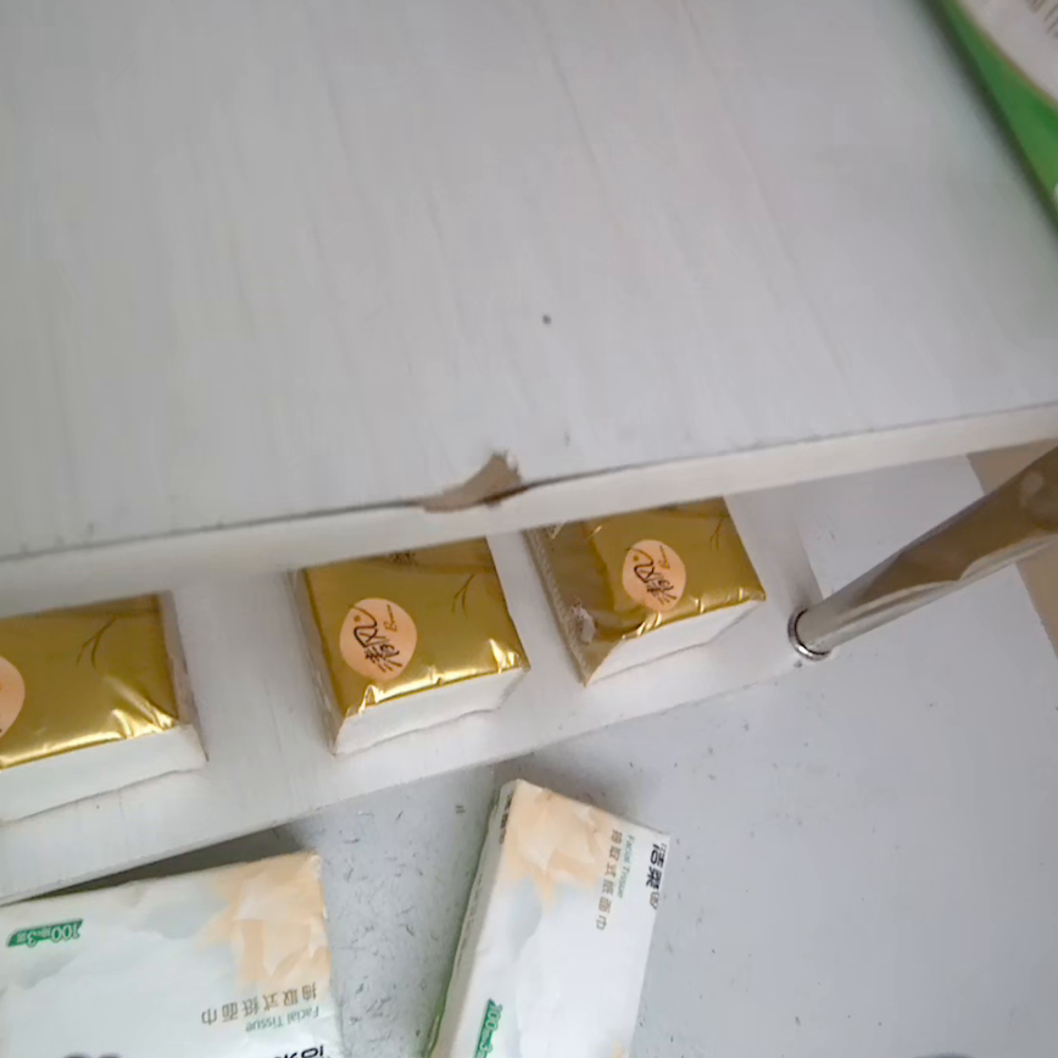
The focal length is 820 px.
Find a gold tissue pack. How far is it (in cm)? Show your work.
Position in the image: (419, 658)
Opposite edges: (316, 663), (511, 618)
Span in pixels = √((511 - 316)² + (663 - 618)²) = 200 px
True span ≈ 8.1 cm
Depth = focal length × true span / span in pixels = 820 × 8.1 / 200 = 33.2 cm
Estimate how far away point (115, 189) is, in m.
0.115
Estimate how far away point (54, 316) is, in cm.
10.7
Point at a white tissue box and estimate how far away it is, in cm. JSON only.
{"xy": [176, 979], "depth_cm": 33.8}
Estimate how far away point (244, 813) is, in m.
0.359
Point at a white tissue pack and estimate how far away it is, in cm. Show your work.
Position in the image: (534, 1034)
Opposite edges: (463, 926), (645, 976)
Span in pixels = √((645 - 463)² + (976 - 926)²) = 189 px
True span ≈ 9.2 cm
Depth = focal length × true span / span in pixels = 820 × 9.2 / 189 = 39.9 cm
